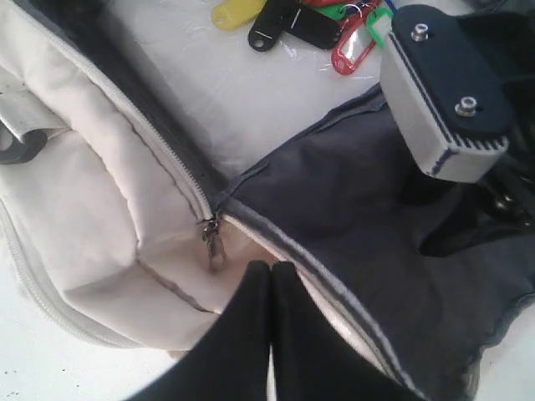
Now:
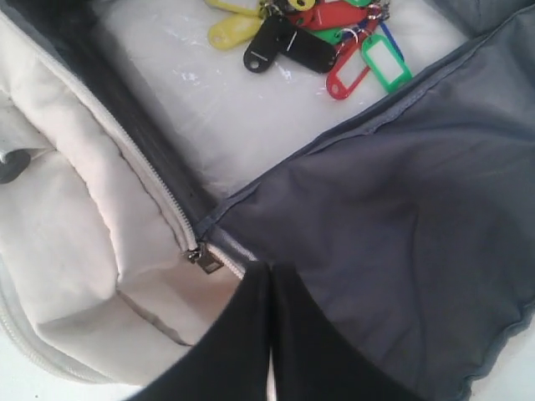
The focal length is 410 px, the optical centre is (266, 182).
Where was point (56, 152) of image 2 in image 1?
[71, 131]
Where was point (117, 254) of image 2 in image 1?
[135, 224]
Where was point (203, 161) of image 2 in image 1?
[213, 141]
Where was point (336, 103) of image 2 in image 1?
[342, 78]
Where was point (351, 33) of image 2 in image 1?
[355, 8]
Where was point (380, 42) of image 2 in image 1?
[385, 15]
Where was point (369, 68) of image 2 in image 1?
[375, 42]
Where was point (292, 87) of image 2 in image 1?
[298, 64]
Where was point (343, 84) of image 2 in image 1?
[349, 60]
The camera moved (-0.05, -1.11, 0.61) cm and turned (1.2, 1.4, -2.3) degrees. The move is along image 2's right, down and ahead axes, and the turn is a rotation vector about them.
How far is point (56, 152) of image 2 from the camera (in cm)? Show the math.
Same point in image 1: (71, 131)
Lens distortion: small
Corrected for the turn = (71, 131) rotated by (-1.2, -1.4, 2.3) degrees = (61, 131)
Disparity in y = 131 - 152 = -21 px
Pixels from centre = 131 - 182 = -51 px
Depth = (focal length · move down - pixels from centre · move ahead) / disparity = (410 · (-1.11) - (-51) · 0.61) / (-21) = (-455.1 - (-31.11)) / (-21) = -423.99 / (-21) = 20.2 cm
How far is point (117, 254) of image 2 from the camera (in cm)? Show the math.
Same point in image 1: (135, 224)
Lens distortion: small
Corrected for the turn = (135, 224) rotated by (-1.2, -1.4, 2.3) degrees = (122, 228)
Disparity in y = 228 - 254 = -26 px
Pixels from centre = 228 - 182 = 46 px
Depth = (focal length · move down - pixels from centre · move ahead) / disparity = (410 · (-1.11) - 46 · 0.61) / (-26) = (-455.1 - 28.06) / (-26) = -483.16 / (-26) = 18.6 cm
